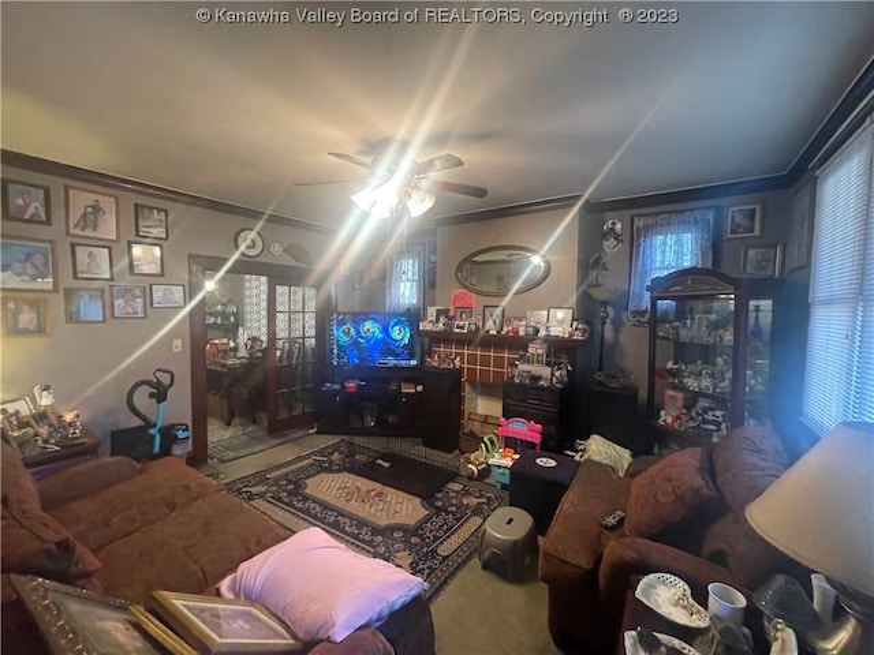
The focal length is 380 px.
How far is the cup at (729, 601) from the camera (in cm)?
105.1
